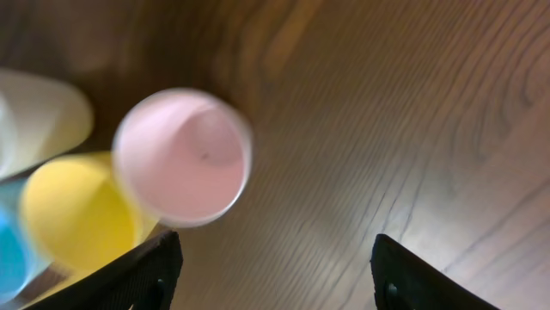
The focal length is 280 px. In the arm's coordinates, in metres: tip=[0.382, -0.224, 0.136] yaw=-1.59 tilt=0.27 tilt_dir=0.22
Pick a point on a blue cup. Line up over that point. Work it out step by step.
Blue cup: pixel (23, 265)
Where the gripper would land: (284, 166)
Offset right in the picture ≈ -0.167 m
Offset up in the picture ≈ -0.053 m
Picture right, in the arm's axes = (cos(yaw), sin(yaw)) = (cos(-1.59), sin(-1.59)) = (-0.019, -1.000)
Picture up, in the arm's axes = (-sin(yaw), cos(yaw)) = (1.000, -0.019)
Move = offset right * picture right + offset up * picture up = -0.167 * (-0.019, -1.000) + (-0.053) * (1.000, -0.019) = (-0.050, 0.168) m
New position = tip + move = (0.382, -0.224) + (-0.050, 0.168) = (0.332, -0.056) m
Distance to move = sqrt((-0.050)^2 + 0.168^2) = 0.175 m
Lined up to begin with (within 0.02 m)? 0.175 >= 0.02, so no
